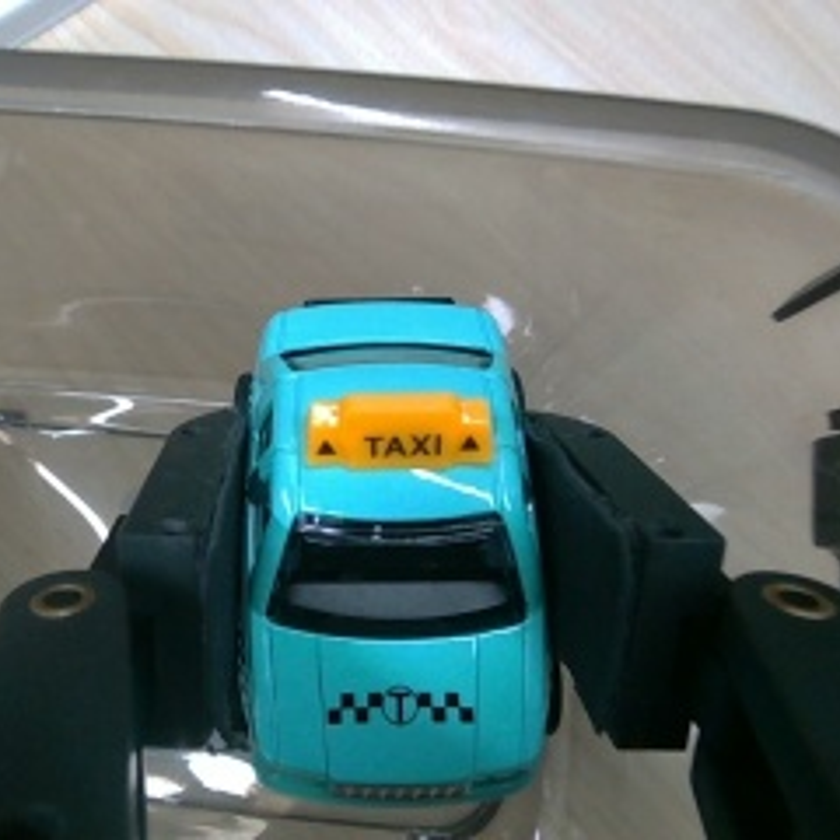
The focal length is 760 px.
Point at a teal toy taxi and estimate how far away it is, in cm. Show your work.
Position in the image: (397, 670)
Edge pixels: (245, 553), (535, 549)
Apparent span = √((535 − 245)² + (553 − 549)²) = 290 px
Real span ≈ 3.2 cm
Distance = focal length × real span ÷ apparent span = 760 × 3.2 ÷ 290 = 8.4 cm
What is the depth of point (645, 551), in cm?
7.0
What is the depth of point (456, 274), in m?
0.232
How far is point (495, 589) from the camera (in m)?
0.083
